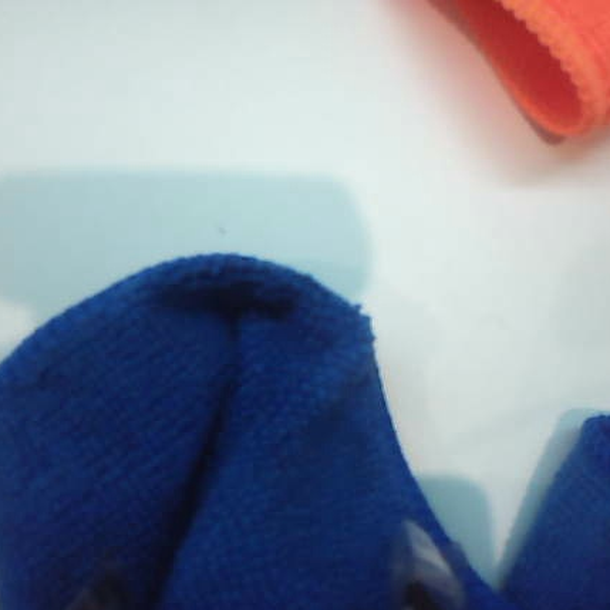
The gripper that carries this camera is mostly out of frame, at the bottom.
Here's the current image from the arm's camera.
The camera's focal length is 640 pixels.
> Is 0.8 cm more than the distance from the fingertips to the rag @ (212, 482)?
no
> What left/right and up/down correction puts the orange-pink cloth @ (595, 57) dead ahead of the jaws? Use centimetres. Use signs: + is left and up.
[-6.1, +6.7]
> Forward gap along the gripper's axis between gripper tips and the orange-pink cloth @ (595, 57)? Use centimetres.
7.2
